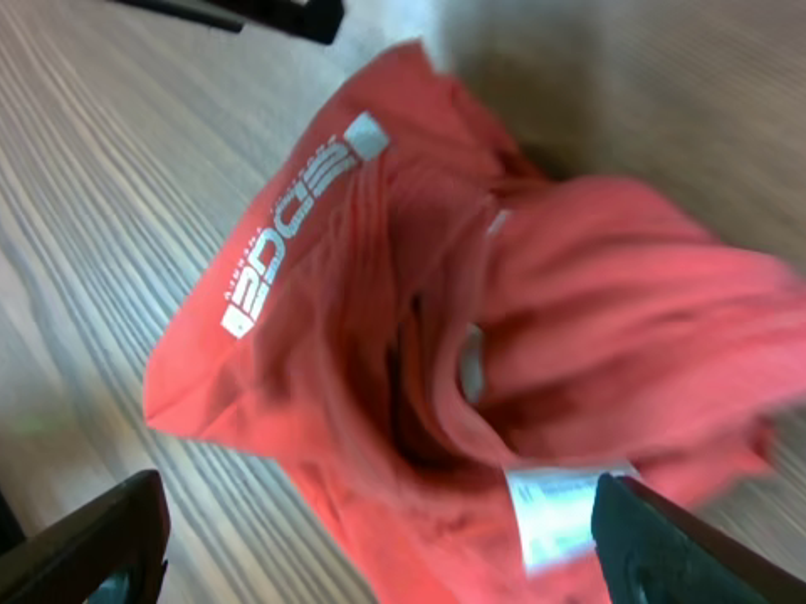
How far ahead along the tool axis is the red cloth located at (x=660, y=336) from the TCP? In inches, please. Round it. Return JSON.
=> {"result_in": 2}
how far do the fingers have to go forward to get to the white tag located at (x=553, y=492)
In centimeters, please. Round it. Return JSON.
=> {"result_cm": 4}
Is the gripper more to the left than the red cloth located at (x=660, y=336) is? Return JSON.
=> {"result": true}
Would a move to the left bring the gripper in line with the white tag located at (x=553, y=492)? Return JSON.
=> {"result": false}
